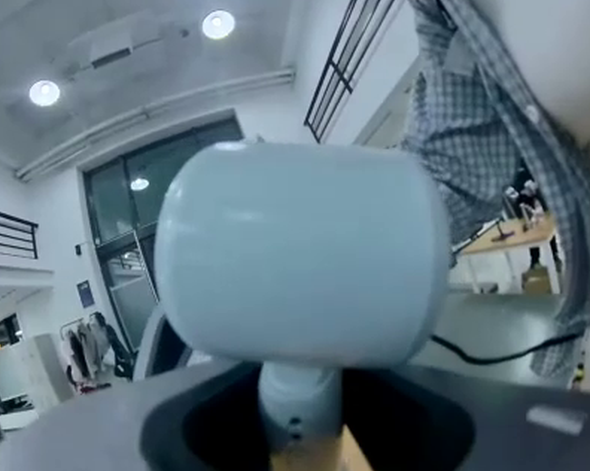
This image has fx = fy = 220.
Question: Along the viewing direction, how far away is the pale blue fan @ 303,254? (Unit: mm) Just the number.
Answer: 43

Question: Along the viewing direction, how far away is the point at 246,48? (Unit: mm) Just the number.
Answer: 3240

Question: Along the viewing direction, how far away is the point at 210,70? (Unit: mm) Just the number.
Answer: 3394

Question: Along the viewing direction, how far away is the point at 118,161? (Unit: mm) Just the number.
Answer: 3559

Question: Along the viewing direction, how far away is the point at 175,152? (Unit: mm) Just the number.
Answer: 3812

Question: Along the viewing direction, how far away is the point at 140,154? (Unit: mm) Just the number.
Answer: 3671

